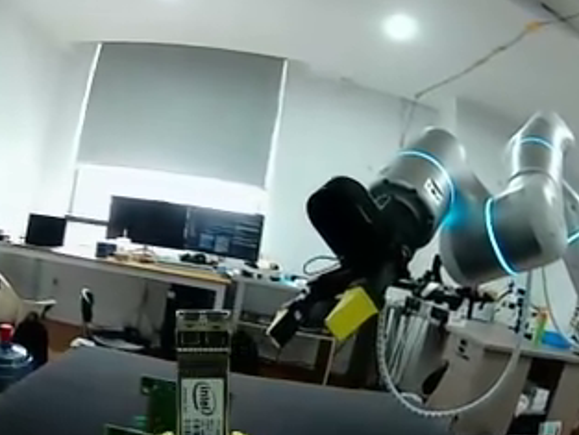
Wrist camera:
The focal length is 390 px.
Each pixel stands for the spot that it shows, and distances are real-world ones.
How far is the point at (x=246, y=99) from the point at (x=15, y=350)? 253.4 centimetres.
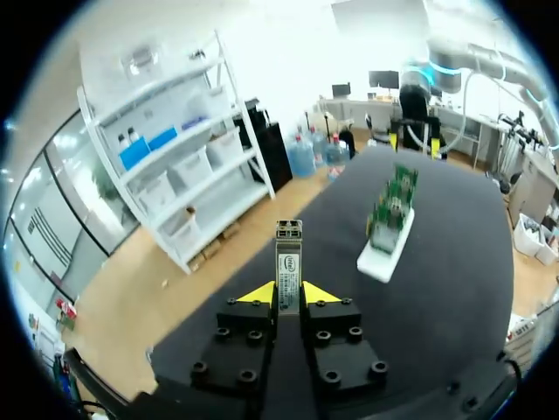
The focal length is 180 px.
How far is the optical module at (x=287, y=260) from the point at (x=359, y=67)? 344.6 centimetres.
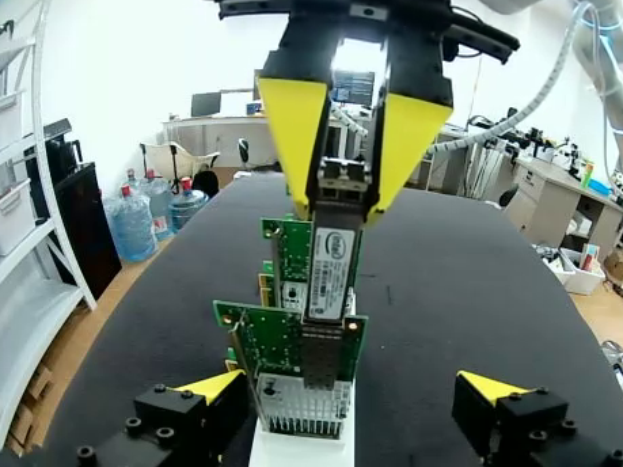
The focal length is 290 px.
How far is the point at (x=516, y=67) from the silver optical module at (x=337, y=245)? 334.5 centimetres.
